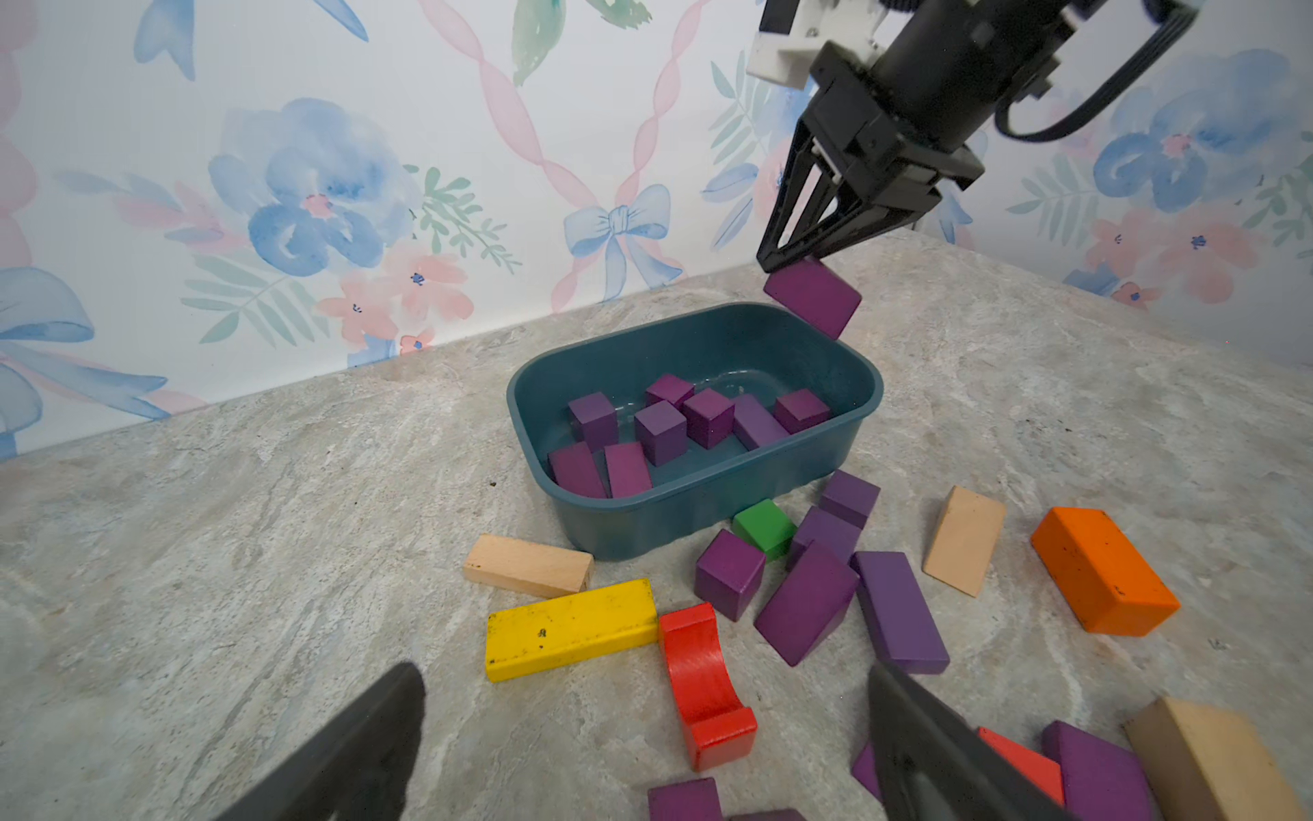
- the tilted purple brick actual length: 0.05 metres
- the tilted purple brick camera distance: 0.29 metres
